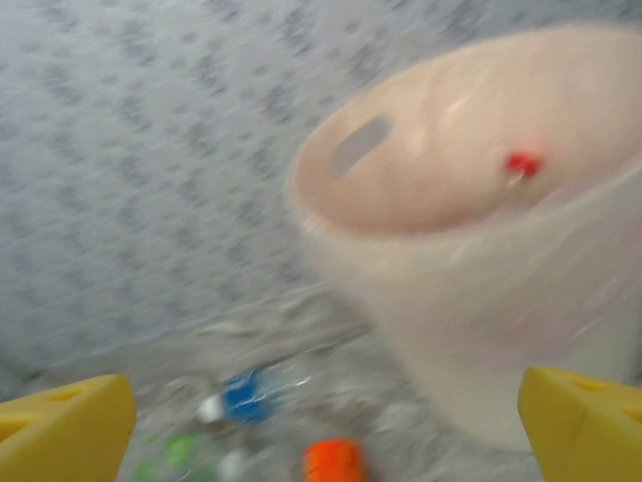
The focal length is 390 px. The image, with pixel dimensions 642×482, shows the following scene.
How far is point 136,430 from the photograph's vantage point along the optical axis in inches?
23.24

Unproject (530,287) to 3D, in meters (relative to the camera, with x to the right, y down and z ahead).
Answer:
(0.104, 0.023, 0.196)

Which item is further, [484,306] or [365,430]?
[365,430]

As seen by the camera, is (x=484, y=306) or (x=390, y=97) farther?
(x=390, y=97)

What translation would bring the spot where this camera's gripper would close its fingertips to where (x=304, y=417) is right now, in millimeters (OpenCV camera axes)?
(-24, 185, 397)

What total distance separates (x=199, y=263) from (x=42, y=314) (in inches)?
13.86

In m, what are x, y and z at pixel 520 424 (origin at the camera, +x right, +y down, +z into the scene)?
(0.163, 0.151, 0.320)

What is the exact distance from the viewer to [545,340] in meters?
0.227

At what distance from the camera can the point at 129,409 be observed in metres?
0.093

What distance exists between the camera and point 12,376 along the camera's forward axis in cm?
82.1

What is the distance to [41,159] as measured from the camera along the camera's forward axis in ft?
1.770

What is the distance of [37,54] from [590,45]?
0.566 m

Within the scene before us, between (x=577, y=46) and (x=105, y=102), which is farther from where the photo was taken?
(x=105, y=102)

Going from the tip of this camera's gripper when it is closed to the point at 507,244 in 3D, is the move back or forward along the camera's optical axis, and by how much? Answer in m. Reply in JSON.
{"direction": "forward", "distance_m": 0.088}

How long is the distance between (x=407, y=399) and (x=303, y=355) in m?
0.170

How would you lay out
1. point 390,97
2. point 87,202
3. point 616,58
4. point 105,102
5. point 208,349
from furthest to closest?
point 208,349
point 87,202
point 105,102
point 390,97
point 616,58

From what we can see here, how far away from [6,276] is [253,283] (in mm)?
433

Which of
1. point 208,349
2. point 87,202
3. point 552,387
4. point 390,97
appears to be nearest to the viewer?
point 552,387

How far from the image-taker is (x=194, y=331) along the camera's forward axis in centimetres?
71.1

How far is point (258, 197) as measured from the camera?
0.576 meters

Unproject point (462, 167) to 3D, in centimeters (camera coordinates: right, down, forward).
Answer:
(14.9, -7.9, 41.3)

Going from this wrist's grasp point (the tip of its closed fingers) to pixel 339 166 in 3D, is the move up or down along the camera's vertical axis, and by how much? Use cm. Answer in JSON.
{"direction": "up", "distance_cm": 10.9}

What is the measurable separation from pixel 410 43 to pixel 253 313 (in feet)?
1.563

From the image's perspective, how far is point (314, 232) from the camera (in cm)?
23.8

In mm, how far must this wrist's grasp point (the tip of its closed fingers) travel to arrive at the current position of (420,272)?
119

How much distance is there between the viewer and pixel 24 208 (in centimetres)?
59.1

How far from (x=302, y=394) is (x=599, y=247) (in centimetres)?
41.8
